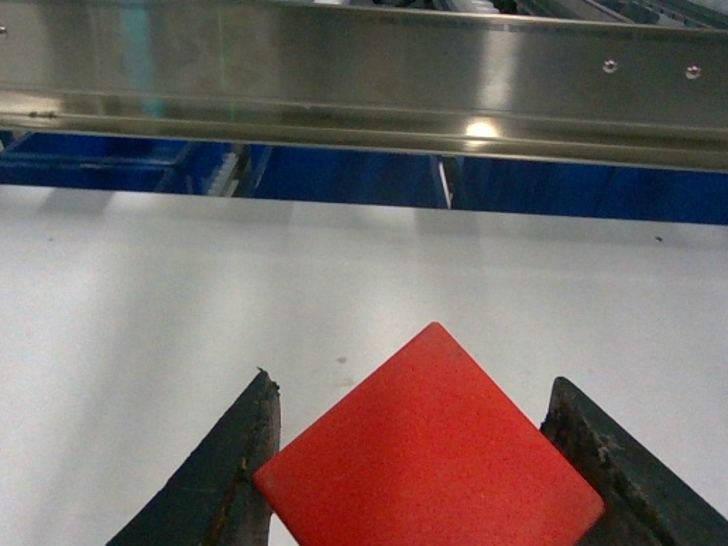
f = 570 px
Guess how far the steel rail at [350, 71] is from the lens. -> approximately 38.3 cm
Can you tell how far the magnetic block at [431, 470] is from the camera? -> approximately 7.7 cm
Taking pixel [563, 397] as the reference, how far behind it is the white table at [68, 323] in depth? -> approximately 31.0 cm
I want the depth gap: how far behind pixel [494, 525] is pixel [542, 251]? -> approximately 40.1 cm
Which sits closer to the camera, pixel [202, 304] or pixel [631, 2], in this frame? -> pixel [202, 304]
Report the depth value at pixel [133, 223]. -> approximately 47.1 cm
